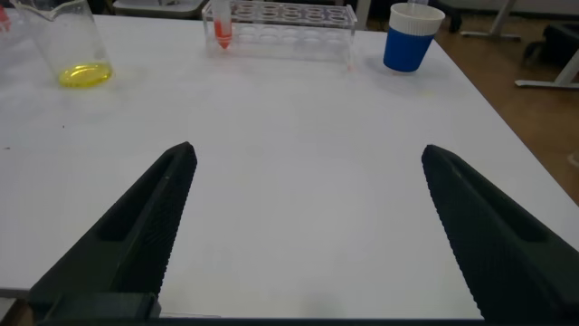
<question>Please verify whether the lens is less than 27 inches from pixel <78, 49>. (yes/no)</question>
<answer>yes</answer>
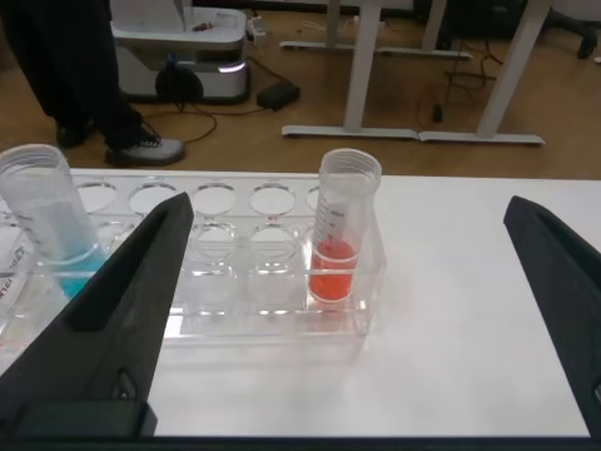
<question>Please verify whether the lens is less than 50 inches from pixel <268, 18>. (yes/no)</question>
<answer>no</answer>
